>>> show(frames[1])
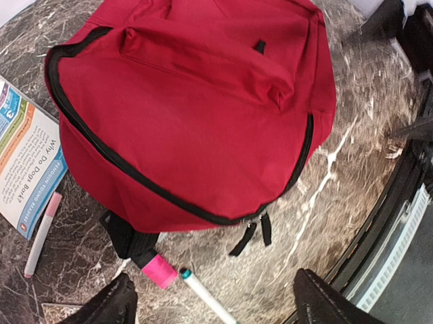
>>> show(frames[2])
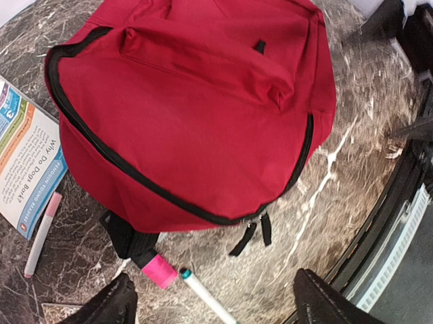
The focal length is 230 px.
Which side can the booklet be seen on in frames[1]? left
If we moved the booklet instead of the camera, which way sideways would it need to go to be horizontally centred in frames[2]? right
